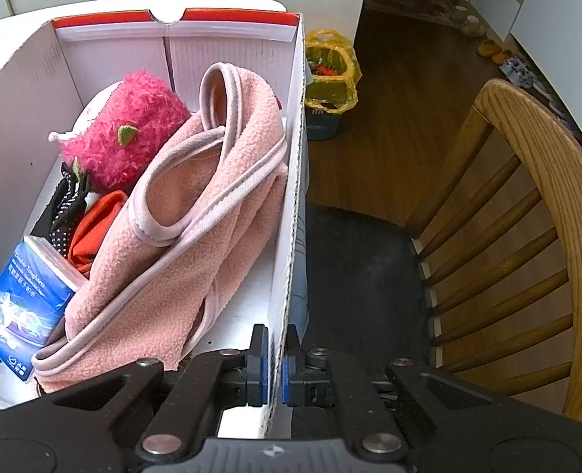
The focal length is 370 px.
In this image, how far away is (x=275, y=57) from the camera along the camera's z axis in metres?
0.265

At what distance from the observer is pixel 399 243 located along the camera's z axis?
0.724 m

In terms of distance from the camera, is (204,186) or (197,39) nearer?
(204,186)

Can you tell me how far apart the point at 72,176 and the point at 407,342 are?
0.586 meters

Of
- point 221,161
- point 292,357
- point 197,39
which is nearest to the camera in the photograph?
point 292,357

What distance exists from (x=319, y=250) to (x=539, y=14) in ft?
6.704

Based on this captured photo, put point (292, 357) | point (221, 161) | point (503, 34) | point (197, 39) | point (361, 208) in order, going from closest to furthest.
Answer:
point (292, 357)
point (221, 161)
point (197, 39)
point (361, 208)
point (503, 34)

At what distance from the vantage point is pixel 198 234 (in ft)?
0.550

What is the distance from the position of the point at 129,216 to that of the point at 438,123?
1.573 meters

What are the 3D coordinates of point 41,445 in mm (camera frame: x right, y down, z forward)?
(-42, 35, 46)

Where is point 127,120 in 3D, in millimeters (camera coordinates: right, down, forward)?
(-97, -70, 201)

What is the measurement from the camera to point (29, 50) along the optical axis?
0.685 ft

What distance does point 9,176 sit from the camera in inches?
8.55

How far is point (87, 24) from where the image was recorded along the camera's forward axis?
0.229 m

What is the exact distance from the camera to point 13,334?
16.9 cm

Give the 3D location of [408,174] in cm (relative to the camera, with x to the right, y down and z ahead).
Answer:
(42.6, -22.5, 129.7)

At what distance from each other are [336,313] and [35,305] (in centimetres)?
53.1

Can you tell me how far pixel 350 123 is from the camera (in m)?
1.403

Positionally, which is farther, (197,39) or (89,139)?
(197,39)

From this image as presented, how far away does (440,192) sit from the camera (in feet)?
1.959

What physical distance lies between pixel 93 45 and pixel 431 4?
8.804ft

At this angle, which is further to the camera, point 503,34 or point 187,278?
point 503,34

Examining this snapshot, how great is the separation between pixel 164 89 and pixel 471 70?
6.870 ft
